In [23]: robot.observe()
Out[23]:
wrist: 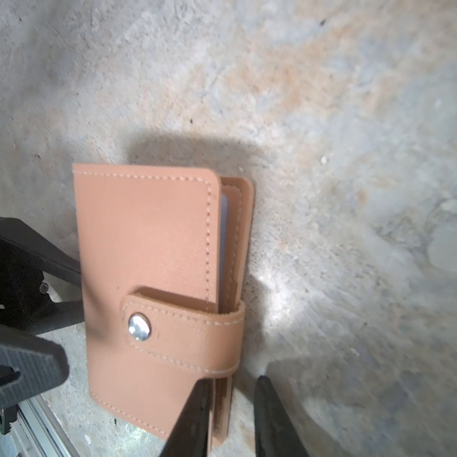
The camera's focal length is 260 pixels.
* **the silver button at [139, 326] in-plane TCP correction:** left by 3 cm, up by 2 cm
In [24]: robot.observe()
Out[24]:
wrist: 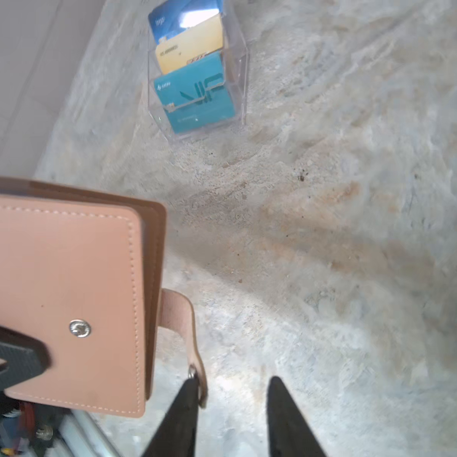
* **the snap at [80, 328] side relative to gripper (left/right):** left
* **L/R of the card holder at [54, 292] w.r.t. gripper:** left
